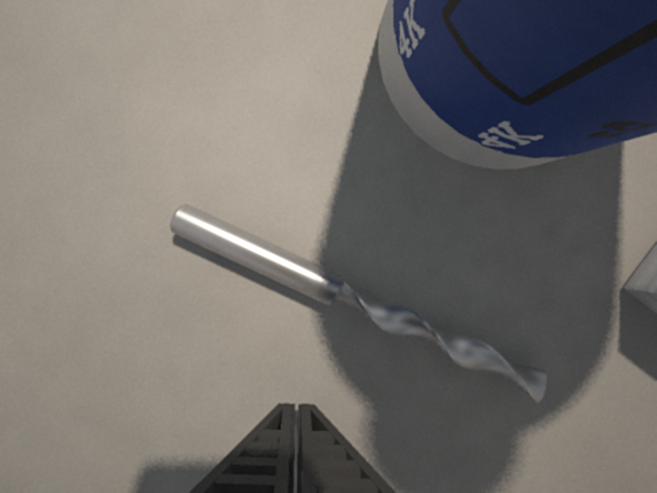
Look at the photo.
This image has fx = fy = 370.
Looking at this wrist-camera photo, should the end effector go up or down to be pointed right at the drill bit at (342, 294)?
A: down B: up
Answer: B
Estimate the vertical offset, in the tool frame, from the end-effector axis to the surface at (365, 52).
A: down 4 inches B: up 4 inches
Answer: B
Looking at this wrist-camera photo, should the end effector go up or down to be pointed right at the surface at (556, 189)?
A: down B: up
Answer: B
